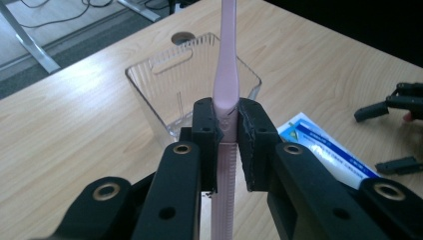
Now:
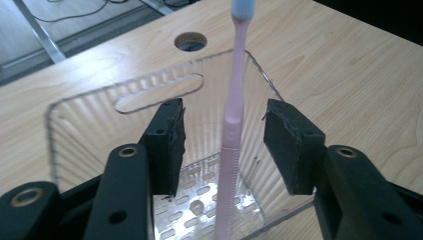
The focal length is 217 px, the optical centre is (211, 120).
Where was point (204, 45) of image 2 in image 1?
[193, 41]
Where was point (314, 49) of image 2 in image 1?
[273, 40]
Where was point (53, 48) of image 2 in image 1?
[39, 53]
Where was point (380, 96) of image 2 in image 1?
[316, 69]
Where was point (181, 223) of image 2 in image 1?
hidden
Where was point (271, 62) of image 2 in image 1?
[243, 51]
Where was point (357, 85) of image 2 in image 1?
[301, 63]
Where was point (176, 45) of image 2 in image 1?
[172, 41]
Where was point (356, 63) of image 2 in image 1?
[301, 49]
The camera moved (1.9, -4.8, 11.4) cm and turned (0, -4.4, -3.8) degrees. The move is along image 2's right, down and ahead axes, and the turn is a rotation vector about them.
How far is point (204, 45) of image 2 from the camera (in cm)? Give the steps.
Same point in image 1: (193, 41)
Lens distortion: small
Corrected for the turn = (193, 41) rotated by (0, 4.4, 3.8) degrees = (215, 41)
Disparity in x = 215 − 204 = 11 px
Pixels from centre = 215 − 211 = 4 px
Depth = (focal length × move right − pixels from centre × move ahead) ÷ disparity = (217 × 1.9 − 4 × 11.4) ÷ 11 = (412.3 − 45.6) ÷ 11 = 366.7 ÷ 11 = 33.3 cm
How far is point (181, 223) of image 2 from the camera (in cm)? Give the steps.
Same point in image 1: hidden, so can't triangulate
Depth by eye ≈ 17.6 cm
